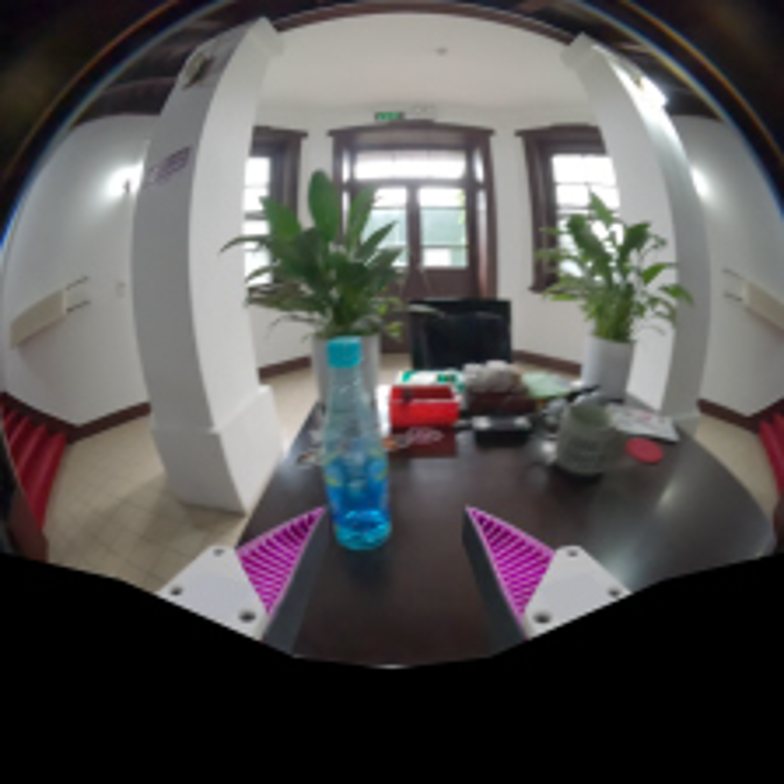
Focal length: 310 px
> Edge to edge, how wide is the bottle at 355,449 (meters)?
0.058 m.
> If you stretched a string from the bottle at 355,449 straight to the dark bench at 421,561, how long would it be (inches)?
6.4 in.
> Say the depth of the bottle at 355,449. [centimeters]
27.8 cm.
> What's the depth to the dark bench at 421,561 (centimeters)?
31.3 cm.
